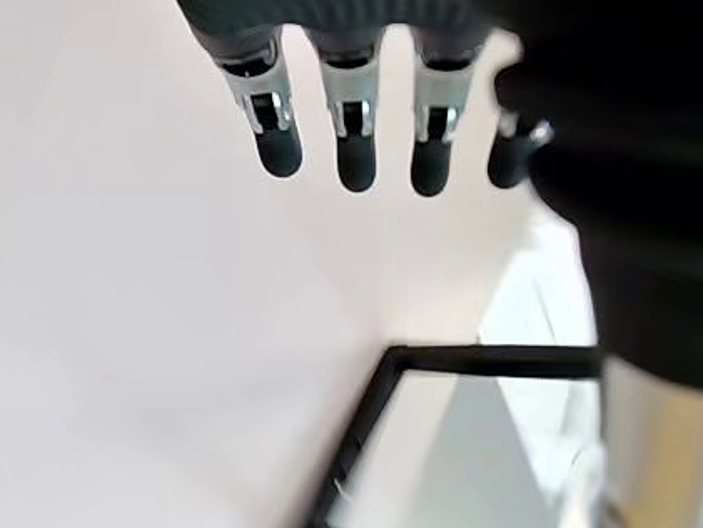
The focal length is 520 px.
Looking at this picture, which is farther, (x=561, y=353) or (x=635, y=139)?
(x=561, y=353)

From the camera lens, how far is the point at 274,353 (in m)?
0.407

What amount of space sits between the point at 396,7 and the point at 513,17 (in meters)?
0.029

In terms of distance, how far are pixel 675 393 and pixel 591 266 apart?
0.062ft

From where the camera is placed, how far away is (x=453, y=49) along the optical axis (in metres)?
0.116

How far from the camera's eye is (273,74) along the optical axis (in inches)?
6.08

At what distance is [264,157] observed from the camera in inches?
7.56

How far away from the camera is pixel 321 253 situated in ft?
1.472

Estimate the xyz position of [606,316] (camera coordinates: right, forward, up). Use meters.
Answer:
(0.034, 0.064, -0.007)

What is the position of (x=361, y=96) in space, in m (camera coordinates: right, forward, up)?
(0.004, 0.172, 0.055)

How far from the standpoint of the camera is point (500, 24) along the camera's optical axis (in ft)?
0.212

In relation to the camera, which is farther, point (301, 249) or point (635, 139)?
point (301, 249)

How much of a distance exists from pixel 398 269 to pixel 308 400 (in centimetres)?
17.0

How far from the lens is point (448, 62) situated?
140 mm

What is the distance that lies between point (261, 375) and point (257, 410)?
2.5 cm

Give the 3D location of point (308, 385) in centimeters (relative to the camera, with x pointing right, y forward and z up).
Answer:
(-3.3, 43.0, -9.8)

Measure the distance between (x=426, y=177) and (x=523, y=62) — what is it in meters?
0.122

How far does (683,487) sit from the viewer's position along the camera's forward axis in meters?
0.071

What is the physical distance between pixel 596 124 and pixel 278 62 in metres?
0.113

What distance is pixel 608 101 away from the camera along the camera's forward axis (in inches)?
2.13
